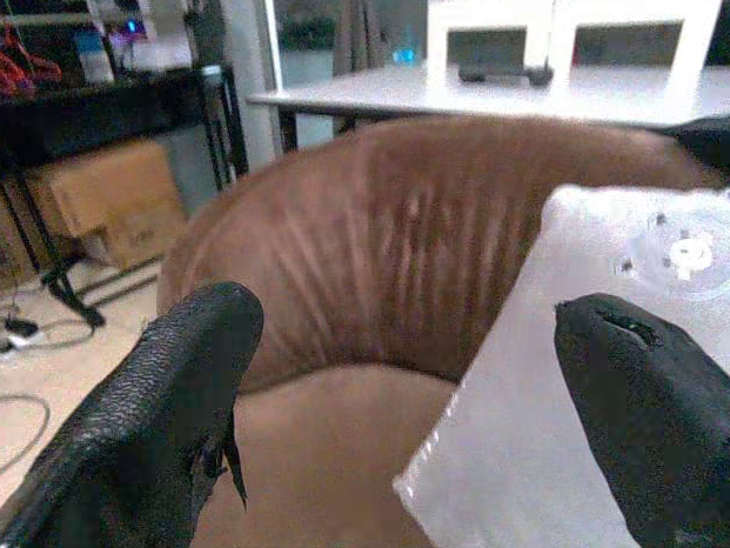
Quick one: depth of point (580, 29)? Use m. around 1.230 metres
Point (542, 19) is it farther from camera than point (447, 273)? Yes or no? yes
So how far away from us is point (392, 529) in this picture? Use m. around 0.489 metres
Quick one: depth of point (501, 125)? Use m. around 0.683 metres
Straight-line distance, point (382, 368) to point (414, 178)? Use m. around 0.296 metres
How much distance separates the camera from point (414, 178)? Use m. around 0.697 metres
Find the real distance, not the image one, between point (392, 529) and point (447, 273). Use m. around 0.333 metres
